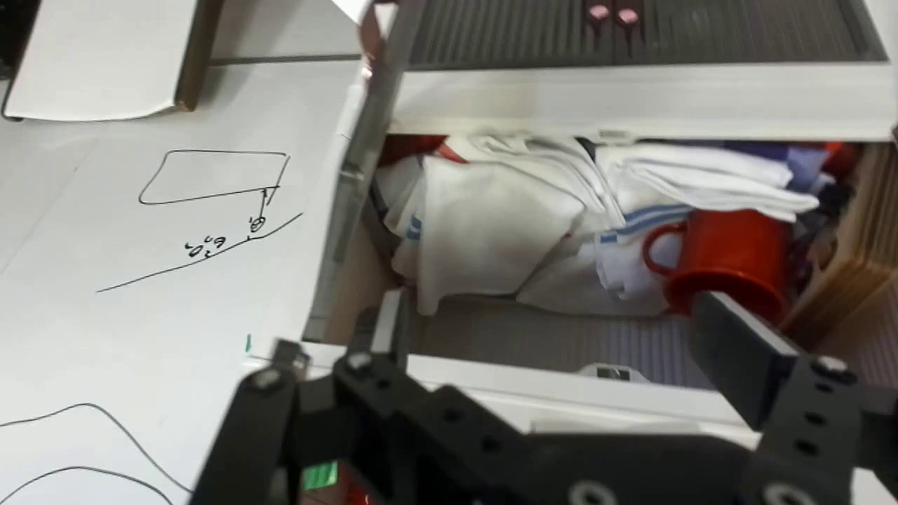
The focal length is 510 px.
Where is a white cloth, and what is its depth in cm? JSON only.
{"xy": [659, 174], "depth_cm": 41.6}
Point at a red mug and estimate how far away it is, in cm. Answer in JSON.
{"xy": [734, 251], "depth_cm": 40.4}
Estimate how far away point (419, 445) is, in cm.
9.2
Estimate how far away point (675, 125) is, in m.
0.395
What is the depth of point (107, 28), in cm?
112.1
